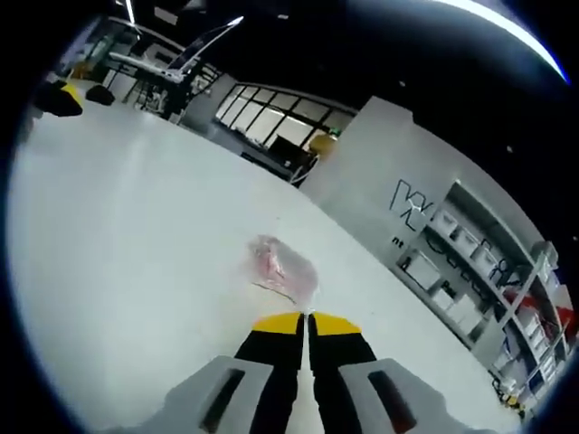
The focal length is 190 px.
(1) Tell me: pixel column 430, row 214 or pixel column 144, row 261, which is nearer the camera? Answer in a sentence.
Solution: Pixel column 144, row 261 is nearer the lens.
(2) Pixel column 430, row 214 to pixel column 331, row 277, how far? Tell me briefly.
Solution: Roughly 1.974 m.
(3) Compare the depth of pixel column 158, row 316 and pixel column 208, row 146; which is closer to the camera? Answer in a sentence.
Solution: Pixel column 158, row 316 is nearer.
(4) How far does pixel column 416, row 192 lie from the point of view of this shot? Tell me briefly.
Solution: Depth: 2.367 m.
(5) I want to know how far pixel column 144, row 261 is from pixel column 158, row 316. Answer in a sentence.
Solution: They're about 0.040 m apart.
